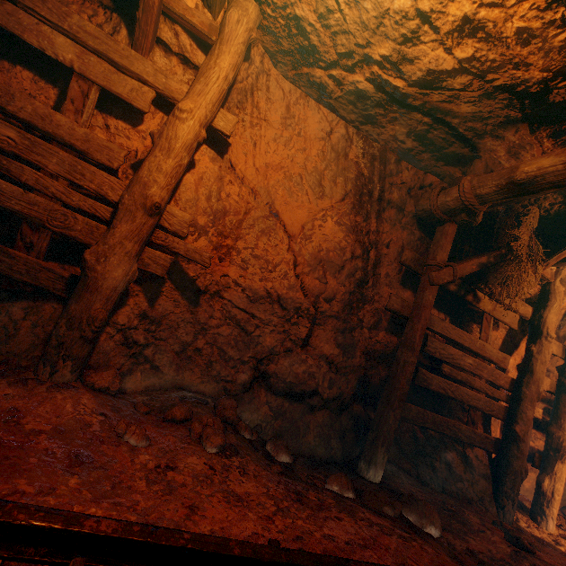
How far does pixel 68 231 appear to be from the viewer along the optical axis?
275cm

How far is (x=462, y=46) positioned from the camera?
2715 millimetres

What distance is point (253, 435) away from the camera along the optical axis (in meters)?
3.29

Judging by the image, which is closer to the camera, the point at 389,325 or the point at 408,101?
the point at 408,101

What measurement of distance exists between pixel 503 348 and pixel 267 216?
487 centimetres

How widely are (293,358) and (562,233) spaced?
4.81 metres

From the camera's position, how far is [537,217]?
4.46 metres

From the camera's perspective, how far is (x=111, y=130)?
10.4 feet

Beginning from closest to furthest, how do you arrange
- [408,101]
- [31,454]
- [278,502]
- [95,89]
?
[31,454], [278,502], [95,89], [408,101]

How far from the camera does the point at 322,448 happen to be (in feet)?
12.4

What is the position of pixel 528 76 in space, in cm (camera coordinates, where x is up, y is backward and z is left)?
(195, -271, -232)

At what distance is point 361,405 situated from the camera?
436cm

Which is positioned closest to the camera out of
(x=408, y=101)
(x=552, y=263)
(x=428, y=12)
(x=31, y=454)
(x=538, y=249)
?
(x=31, y=454)

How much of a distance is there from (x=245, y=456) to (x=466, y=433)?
3.67m

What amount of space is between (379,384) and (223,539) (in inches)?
150

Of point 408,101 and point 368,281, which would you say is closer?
point 408,101

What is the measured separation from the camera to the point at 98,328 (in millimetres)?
2550

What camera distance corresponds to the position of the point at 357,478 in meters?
3.50

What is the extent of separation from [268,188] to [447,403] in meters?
4.55

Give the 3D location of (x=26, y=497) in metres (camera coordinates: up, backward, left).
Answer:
(-1.08, -1.45, 1.29)

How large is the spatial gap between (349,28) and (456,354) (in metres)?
4.52

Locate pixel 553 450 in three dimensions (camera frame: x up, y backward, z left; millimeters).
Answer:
(-2860, -4891, -4624)

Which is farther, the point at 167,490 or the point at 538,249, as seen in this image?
the point at 538,249
